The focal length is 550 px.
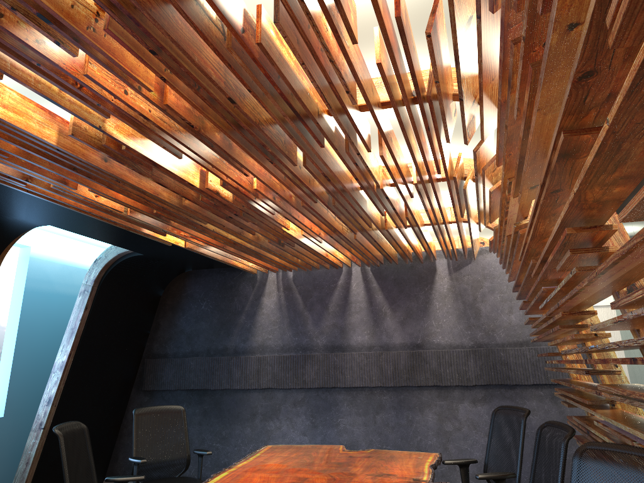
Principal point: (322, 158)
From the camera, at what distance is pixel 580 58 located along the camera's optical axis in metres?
1.52

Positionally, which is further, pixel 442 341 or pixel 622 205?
pixel 442 341

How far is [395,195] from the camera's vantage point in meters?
5.23

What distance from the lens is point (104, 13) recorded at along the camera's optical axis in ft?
8.22

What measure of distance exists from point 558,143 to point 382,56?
0.98 metres

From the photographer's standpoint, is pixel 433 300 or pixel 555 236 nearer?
pixel 555 236

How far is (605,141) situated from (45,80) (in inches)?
103

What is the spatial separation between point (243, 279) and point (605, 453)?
6700 mm

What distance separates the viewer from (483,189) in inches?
170

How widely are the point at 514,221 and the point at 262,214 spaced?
2.26m

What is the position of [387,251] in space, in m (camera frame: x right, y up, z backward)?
(0.85, -1.20, -7.09)

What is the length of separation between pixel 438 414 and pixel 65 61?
655 cm

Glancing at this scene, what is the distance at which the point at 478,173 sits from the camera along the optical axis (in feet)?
13.4

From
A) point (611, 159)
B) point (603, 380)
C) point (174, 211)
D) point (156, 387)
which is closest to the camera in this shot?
point (611, 159)

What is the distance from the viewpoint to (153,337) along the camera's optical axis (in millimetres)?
8656

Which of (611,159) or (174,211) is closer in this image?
(611,159)

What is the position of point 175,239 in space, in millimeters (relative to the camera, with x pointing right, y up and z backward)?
(-1689, -926, -6343)

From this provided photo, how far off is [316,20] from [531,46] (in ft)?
2.86

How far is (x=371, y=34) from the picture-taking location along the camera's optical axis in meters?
3.55

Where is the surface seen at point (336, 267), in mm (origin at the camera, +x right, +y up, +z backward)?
(206, -1586, -8037)

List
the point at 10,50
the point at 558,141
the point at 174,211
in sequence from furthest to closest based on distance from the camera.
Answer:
the point at 174,211 → the point at 10,50 → the point at 558,141

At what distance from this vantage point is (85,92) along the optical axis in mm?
2861

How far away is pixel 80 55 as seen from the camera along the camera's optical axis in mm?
2740
